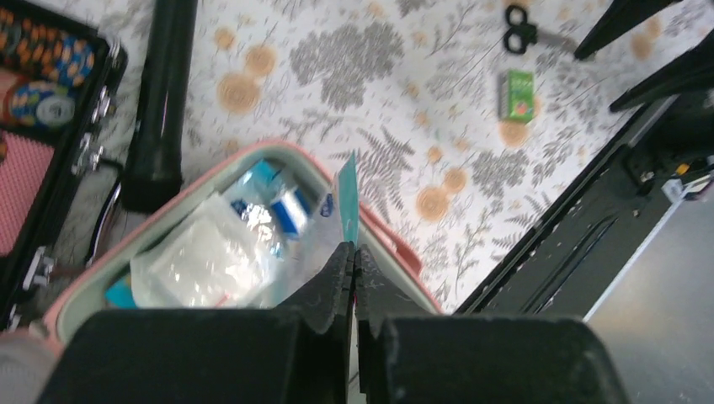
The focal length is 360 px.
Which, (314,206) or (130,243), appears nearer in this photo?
(130,243)

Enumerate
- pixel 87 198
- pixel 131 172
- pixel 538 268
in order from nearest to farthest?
pixel 131 172
pixel 87 198
pixel 538 268

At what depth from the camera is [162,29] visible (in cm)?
30.6

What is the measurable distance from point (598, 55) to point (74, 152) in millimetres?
616

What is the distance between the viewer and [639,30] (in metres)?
0.516

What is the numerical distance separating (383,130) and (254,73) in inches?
5.73

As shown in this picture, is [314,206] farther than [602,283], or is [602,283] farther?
[602,283]

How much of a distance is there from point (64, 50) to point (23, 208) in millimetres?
129

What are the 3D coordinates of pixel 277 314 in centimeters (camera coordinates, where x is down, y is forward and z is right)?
(1.0, 3.4, -0.8)

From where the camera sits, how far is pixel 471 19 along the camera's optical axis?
0.435 meters

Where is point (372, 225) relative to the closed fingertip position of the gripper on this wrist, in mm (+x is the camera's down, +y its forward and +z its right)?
(-2, 156, 14)

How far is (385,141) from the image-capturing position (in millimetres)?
400

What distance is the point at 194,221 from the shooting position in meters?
0.308

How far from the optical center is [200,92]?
34.6 centimetres

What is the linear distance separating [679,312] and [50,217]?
0.767 meters

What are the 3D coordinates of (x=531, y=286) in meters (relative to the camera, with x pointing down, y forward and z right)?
(0.101, 0.452, 0.217)

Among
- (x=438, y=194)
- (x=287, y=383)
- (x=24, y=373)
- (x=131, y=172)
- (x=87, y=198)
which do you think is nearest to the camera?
(x=287, y=383)

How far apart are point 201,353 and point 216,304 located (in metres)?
0.305

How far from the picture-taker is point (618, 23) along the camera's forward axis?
0.249 metres

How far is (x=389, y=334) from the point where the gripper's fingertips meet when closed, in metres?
0.115

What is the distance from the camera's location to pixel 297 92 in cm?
37.3

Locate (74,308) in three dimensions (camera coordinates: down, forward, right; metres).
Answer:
(0.073, 0.256, -0.203)

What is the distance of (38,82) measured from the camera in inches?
10.93

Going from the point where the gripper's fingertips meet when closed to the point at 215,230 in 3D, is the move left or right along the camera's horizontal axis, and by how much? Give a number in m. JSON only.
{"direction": "left", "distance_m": 0.122}

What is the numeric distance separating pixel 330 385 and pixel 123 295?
0.312 meters

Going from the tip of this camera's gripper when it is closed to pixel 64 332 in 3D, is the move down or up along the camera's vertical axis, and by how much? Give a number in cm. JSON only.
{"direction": "down", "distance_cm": 6.8}
